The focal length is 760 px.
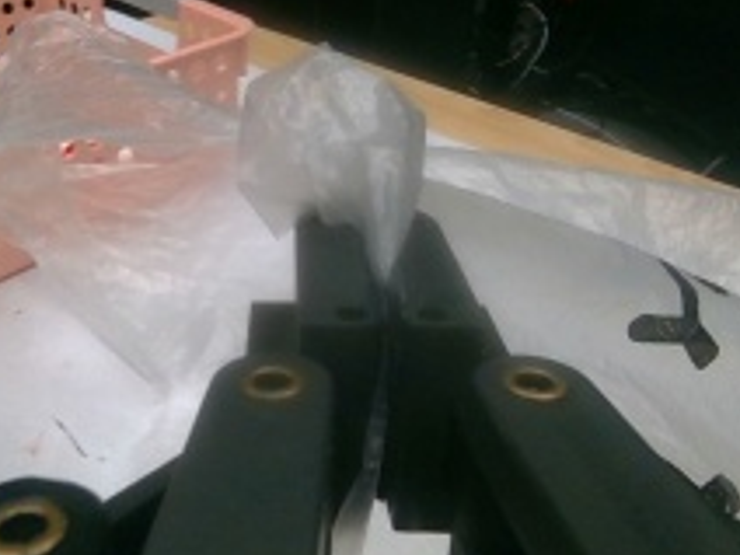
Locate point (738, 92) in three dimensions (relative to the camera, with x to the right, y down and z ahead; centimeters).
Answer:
(77.4, -39.4, 166.3)

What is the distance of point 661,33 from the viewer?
1.79 metres

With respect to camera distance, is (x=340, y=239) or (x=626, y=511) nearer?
(x=626, y=511)

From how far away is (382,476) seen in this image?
88 millimetres

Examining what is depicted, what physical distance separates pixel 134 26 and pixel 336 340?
49.6cm

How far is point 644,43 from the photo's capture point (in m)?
1.84

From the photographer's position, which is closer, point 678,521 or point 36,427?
point 678,521

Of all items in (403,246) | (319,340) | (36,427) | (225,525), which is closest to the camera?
(225,525)

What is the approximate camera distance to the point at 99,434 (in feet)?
0.87

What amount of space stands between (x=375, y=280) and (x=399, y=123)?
35 millimetres

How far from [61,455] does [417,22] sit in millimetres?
1673

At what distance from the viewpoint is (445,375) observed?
84 millimetres

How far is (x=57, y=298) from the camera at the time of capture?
0.32m

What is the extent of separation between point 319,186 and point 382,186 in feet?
0.04

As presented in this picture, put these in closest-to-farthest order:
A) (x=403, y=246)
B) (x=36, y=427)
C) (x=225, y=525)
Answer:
(x=225, y=525) < (x=403, y=246) < (x=36, y=427)

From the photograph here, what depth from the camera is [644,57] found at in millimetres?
1846

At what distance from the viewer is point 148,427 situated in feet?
0.88

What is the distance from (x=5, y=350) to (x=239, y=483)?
27.2cm

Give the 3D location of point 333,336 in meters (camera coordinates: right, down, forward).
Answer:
(-0.004, 0.006, 0.083)

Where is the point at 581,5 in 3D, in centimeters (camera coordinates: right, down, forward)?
(53.4, -69.7, 196.1)

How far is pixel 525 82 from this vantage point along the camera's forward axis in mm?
1987

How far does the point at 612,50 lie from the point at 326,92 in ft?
6.45
